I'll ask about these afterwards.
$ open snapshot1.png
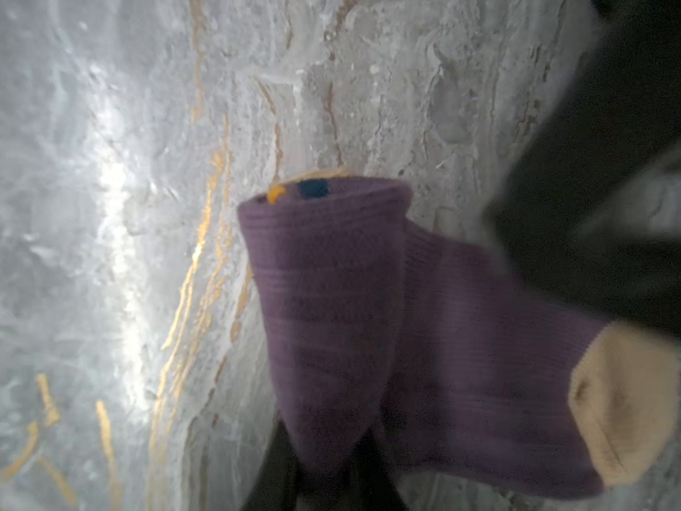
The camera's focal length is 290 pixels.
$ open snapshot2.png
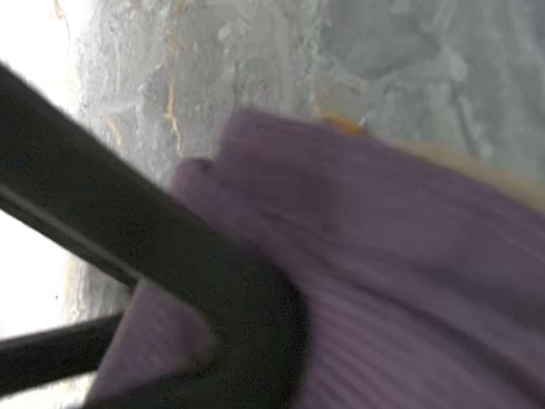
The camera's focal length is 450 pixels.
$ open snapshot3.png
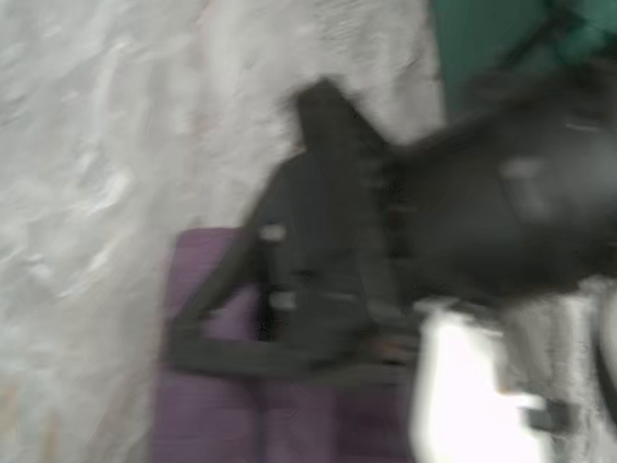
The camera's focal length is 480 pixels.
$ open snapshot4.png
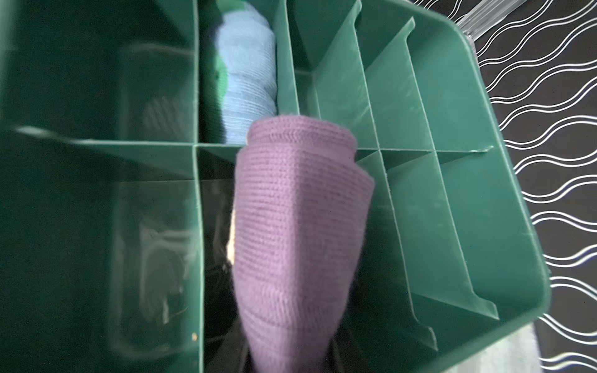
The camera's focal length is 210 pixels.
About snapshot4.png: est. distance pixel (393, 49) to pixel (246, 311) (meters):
0.23
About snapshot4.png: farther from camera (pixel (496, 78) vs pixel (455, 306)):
pixel (496, 78)
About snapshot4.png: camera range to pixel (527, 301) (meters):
0.15
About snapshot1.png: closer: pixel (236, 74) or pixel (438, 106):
pixel (236, 74)
